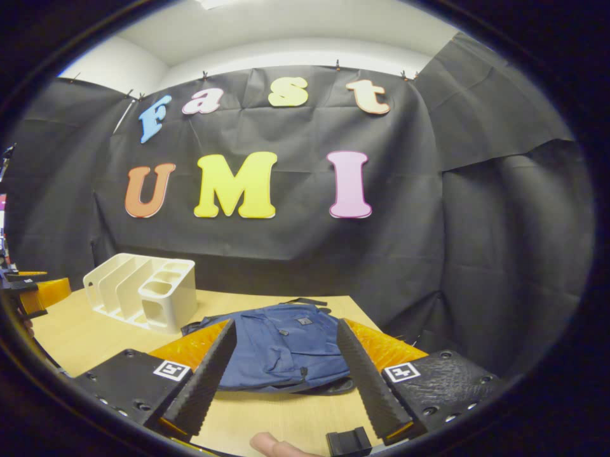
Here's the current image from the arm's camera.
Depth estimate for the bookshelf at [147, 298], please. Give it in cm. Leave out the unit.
36.8

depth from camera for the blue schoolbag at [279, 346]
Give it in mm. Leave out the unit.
309

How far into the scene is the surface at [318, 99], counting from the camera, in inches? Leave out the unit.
32.0

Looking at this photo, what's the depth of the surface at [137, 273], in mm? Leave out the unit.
453

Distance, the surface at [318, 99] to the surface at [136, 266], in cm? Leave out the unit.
110.7

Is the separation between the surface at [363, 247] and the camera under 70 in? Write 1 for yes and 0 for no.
1

